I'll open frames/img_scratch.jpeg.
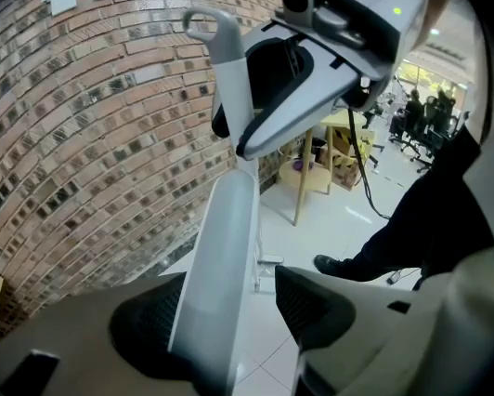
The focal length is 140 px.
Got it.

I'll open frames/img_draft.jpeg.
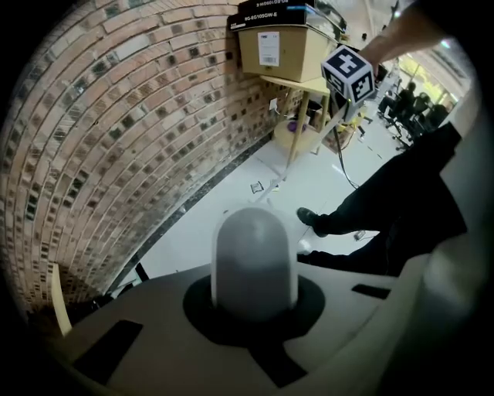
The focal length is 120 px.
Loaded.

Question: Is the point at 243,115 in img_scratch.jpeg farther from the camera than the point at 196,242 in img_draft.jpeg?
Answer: no

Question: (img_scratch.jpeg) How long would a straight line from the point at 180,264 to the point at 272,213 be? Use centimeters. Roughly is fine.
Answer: 78 cm

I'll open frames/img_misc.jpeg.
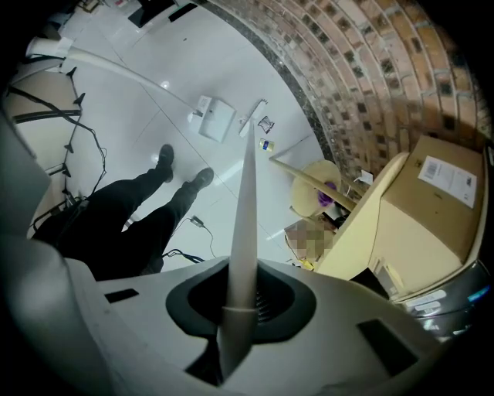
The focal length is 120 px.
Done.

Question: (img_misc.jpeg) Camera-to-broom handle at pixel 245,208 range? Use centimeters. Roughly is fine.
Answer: 11 cm

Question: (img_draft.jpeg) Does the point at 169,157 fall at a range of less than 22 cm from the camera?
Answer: no

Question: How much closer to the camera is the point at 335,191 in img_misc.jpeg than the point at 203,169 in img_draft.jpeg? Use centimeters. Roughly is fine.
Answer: 41 cm

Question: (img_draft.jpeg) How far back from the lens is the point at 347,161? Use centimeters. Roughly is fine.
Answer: 99 cm

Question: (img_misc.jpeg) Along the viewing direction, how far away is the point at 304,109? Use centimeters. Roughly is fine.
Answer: 64 cm

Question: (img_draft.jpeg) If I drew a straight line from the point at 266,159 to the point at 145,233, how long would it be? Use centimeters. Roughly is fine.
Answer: 119 cm

